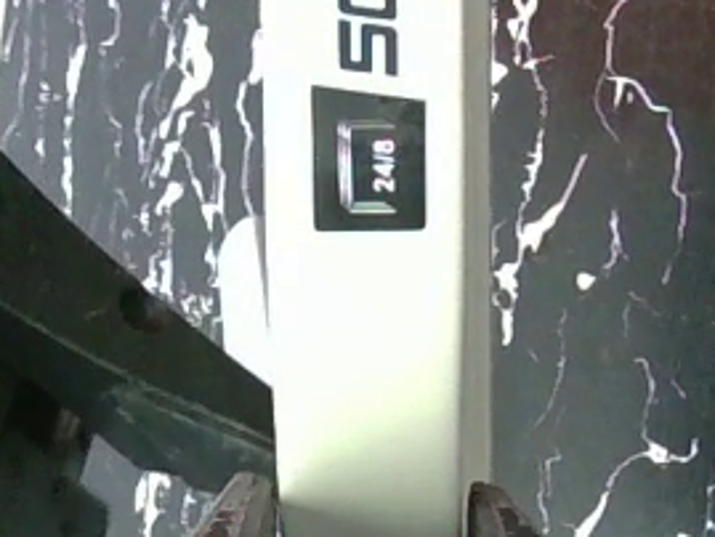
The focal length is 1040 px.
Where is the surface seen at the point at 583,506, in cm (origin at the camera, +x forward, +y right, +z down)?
(30.6, 6.8, 7.1)

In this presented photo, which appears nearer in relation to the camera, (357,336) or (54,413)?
(357,336)

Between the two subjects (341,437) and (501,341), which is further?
(501,341)

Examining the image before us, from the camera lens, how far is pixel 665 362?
292 millimetres

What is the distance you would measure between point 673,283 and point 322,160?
196 mm

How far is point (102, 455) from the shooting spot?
52.6 cm

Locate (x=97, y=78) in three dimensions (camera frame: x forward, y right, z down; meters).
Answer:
(0.577, -0.139, -0.101)

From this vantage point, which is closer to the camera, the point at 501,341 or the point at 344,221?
the point at 344,221

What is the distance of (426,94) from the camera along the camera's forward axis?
122 millimetres

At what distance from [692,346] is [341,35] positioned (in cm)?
19.6

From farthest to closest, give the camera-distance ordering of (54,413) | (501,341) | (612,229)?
(501,341)
(612,229)
(54,413)

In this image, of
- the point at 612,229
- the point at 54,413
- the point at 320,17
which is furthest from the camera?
the point at 612,229

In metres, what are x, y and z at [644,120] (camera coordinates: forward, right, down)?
(0.310, 0.085, -0.043)

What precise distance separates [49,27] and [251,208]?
0.822 ft

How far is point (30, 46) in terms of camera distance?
2.130 feet

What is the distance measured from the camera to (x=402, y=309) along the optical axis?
0.12m

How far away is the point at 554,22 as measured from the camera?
0.34 m

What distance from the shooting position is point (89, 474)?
20.95 inches

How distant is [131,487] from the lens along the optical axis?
1.650 ft

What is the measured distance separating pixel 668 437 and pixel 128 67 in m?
0.37

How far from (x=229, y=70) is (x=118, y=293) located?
0.32 metres

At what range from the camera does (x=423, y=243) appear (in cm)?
12.3

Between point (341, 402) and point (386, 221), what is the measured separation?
22 millimetres
